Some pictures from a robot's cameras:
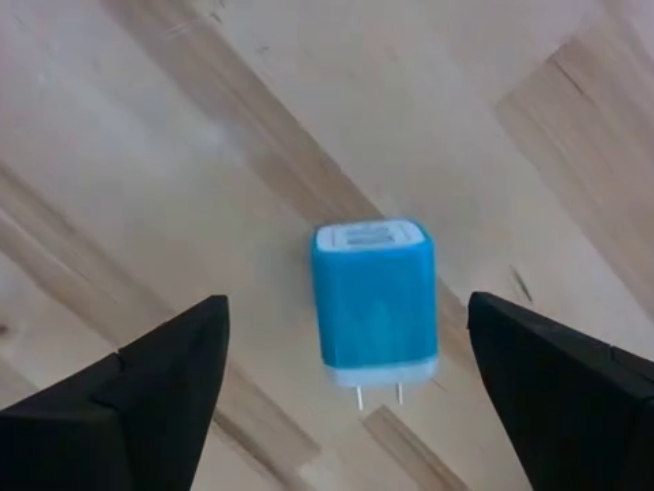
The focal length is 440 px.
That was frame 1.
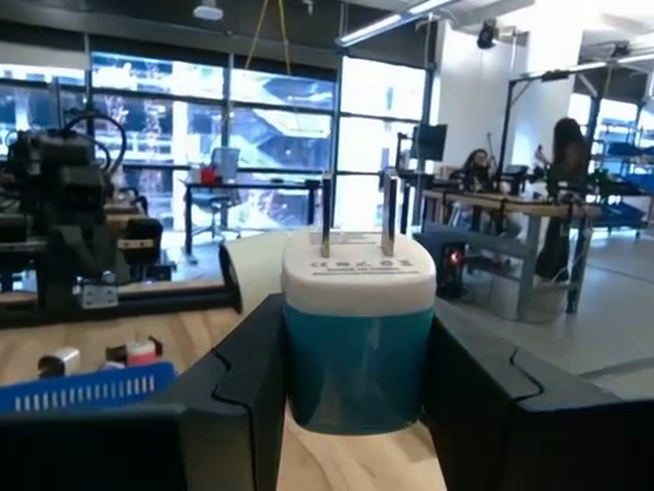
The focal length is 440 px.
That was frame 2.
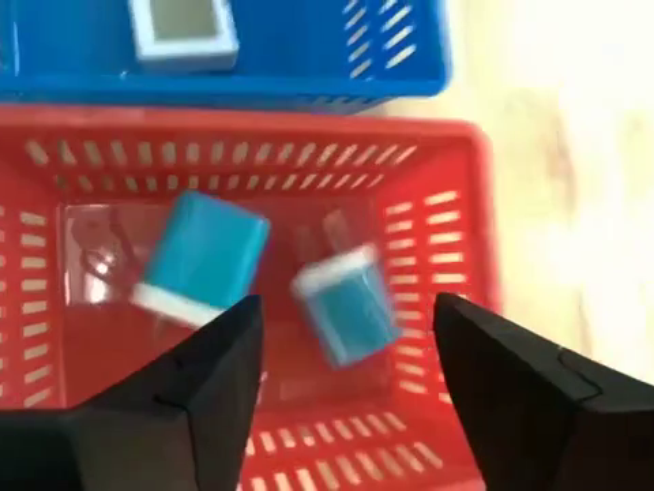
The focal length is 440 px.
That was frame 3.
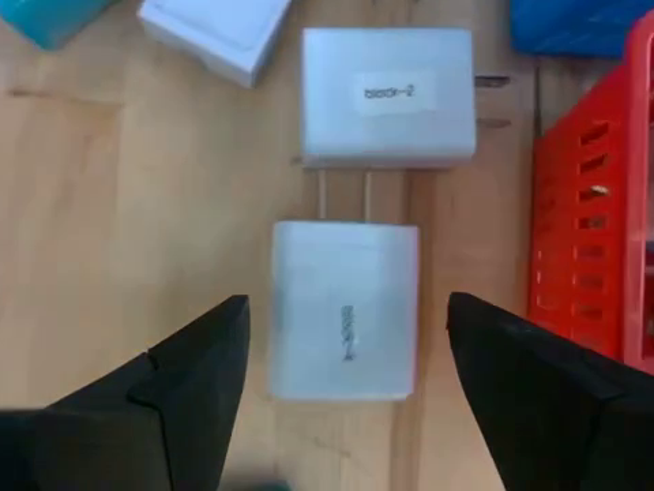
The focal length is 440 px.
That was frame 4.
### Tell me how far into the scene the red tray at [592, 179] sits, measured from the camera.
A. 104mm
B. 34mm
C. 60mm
A

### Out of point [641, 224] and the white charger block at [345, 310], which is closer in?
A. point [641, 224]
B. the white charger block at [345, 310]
A

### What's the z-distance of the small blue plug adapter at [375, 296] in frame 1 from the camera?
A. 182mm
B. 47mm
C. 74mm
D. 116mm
D

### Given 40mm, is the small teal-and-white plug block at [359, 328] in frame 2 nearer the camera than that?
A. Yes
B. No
B

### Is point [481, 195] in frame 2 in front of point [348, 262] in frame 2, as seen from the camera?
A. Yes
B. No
B

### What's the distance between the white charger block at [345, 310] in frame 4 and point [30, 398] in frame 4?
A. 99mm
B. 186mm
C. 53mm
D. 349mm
A

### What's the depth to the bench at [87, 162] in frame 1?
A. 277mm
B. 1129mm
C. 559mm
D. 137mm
D

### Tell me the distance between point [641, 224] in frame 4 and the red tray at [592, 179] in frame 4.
19mm

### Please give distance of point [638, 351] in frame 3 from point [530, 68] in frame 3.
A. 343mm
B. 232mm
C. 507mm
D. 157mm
D

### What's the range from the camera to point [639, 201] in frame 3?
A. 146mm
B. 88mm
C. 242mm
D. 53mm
C

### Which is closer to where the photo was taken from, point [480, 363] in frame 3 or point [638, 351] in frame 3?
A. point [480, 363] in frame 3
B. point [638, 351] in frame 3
A

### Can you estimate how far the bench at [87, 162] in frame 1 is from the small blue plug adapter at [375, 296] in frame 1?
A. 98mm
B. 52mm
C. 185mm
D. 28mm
A

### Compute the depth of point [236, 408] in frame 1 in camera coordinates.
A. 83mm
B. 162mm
B

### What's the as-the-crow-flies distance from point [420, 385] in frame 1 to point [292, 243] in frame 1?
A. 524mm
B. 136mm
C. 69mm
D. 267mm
C

